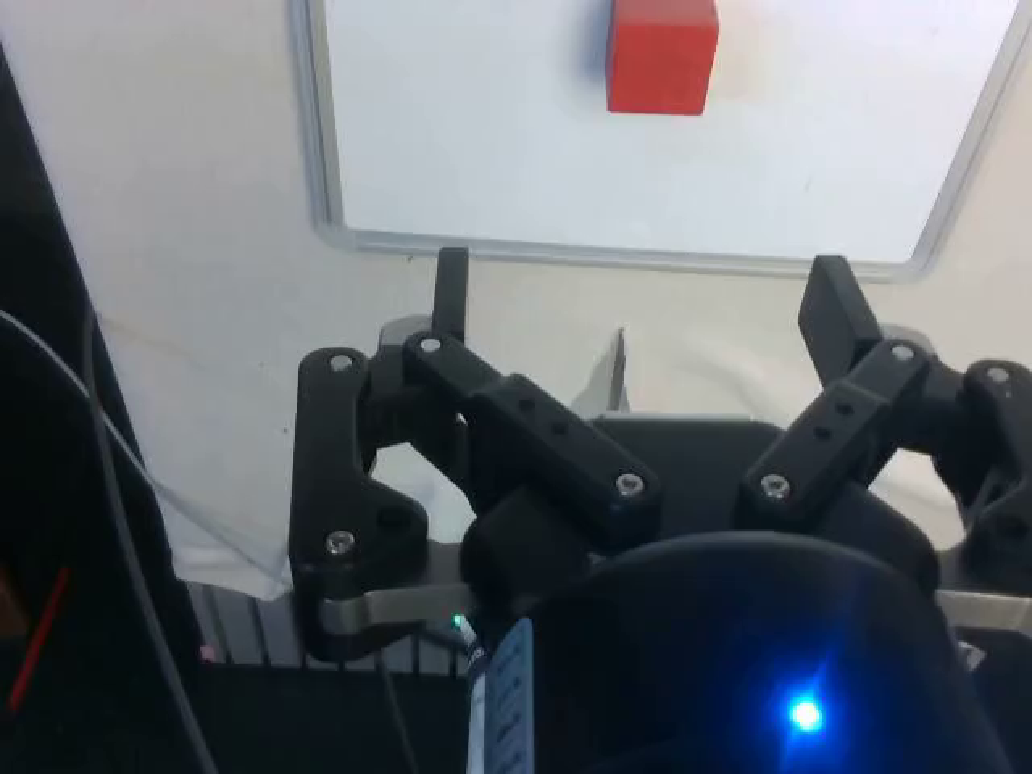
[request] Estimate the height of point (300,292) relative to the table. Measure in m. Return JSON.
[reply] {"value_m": 0.000}
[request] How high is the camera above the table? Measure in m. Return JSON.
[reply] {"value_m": 0.517}
